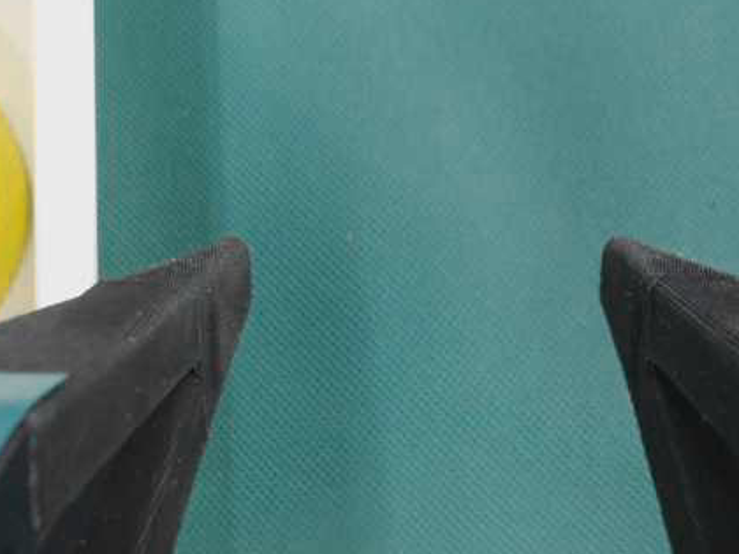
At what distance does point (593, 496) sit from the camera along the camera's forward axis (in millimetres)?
220

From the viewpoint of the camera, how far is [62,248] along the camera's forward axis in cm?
19.0

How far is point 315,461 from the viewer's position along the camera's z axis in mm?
225

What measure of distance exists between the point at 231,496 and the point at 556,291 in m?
0.08

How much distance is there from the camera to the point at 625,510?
21.9 centimetres

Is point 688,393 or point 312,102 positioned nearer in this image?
point 688,393

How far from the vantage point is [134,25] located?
23.7 cm

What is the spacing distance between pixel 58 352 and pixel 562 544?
0.13 meters

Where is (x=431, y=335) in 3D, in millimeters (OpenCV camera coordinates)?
(13, 12, 225)

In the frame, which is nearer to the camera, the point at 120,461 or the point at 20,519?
the point at 20,519

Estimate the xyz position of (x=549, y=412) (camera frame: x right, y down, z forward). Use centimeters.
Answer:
(3.6, 2.7, 22.2)

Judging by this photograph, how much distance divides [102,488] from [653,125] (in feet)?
0.46

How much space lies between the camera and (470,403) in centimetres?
22.3

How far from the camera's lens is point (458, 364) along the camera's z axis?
0.735 ft

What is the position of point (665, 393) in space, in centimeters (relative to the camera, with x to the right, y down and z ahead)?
(3.6, 1.4, 13.7)

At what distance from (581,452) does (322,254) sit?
6.5cm

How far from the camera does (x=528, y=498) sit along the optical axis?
8.69 inches

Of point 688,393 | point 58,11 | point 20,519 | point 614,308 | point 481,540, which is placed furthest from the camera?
point 481,540

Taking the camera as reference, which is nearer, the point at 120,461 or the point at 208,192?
the point at 120,461

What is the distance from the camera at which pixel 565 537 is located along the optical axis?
220mm

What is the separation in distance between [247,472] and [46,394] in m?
0.13

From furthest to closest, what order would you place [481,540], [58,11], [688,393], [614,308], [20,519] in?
1. [481,540]
2. [58,11]
3. [614,308]
4. [688,393]
5. [20,519]
